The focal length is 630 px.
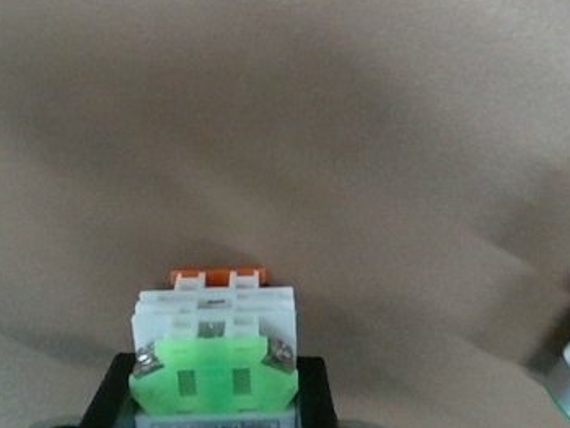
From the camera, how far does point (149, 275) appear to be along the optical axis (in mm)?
160

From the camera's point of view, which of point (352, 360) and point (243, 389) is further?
point (352, 360)

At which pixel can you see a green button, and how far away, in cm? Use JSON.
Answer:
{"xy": [214, 383], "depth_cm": 13.9}

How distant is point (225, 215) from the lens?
0.153 m

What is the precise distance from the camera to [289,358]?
0.464ft

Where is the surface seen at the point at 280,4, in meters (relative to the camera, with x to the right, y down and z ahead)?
(-0.001, -0.045, 0.131)

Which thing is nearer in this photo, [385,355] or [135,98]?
[135,98]

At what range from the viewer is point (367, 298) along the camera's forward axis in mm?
165

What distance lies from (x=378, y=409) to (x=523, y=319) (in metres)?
0.046

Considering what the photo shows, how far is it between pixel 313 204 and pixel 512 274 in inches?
2.15

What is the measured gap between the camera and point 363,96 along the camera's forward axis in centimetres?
14.1

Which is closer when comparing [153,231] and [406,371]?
[153,231]

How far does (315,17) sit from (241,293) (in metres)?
0.064

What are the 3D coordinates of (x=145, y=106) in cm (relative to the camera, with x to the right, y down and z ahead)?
(-3.2, -2.4, 14.0)

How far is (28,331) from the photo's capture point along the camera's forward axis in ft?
0.543

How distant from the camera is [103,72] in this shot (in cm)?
13.6

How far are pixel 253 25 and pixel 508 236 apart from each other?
8.1 centimetres

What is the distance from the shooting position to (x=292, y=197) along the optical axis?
15.2cm
